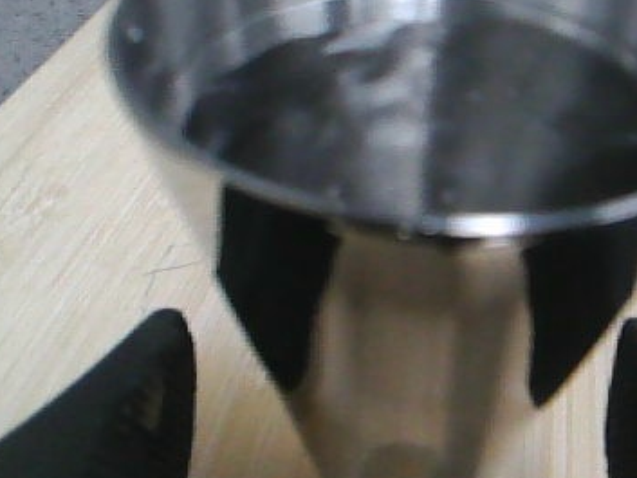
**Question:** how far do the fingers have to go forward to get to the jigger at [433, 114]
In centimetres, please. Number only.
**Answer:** 1.0

